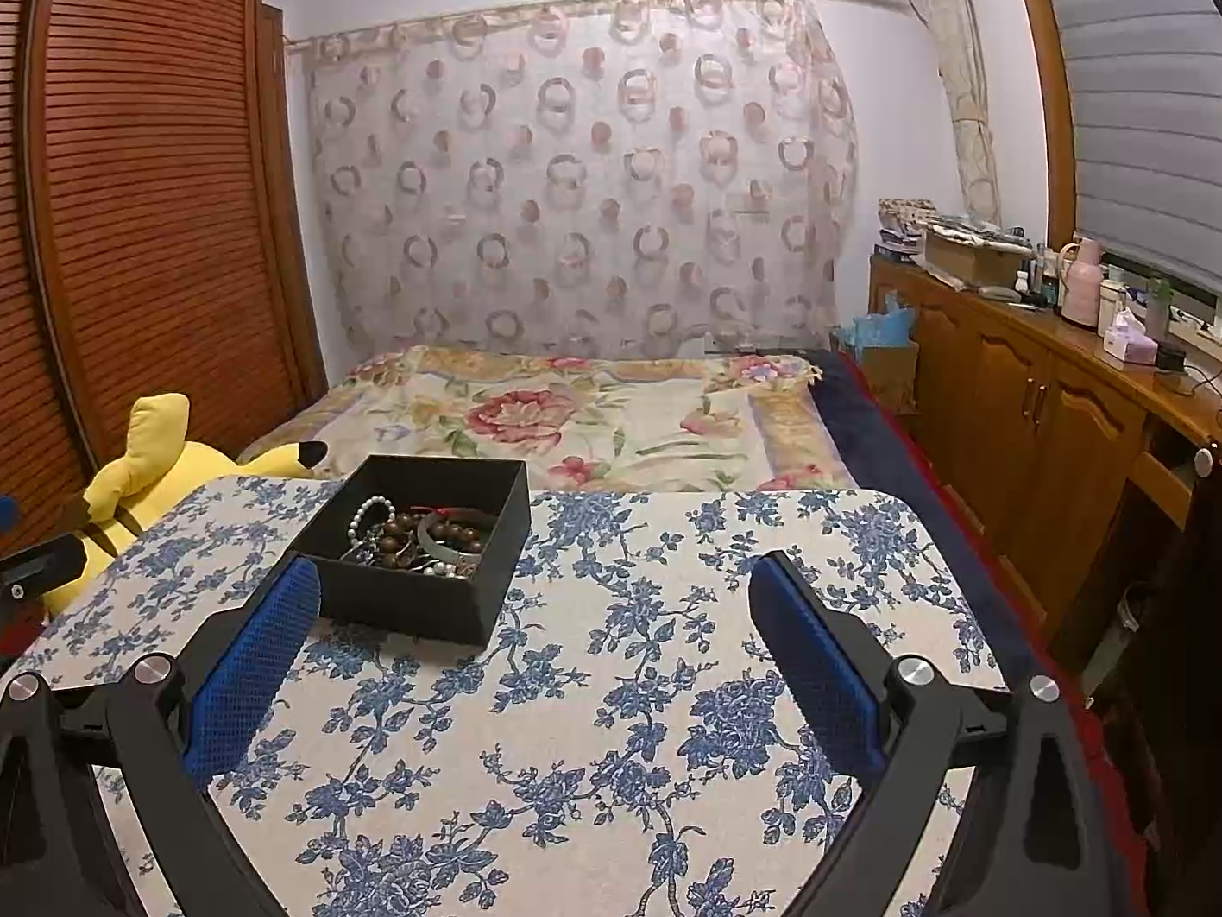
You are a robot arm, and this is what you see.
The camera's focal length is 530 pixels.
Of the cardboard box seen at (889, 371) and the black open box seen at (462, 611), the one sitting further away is the cardboard box.
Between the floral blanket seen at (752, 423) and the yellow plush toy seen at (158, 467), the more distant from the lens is the floral blanket.
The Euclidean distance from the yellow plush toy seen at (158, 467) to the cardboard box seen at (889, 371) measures two hundred one centimetres.
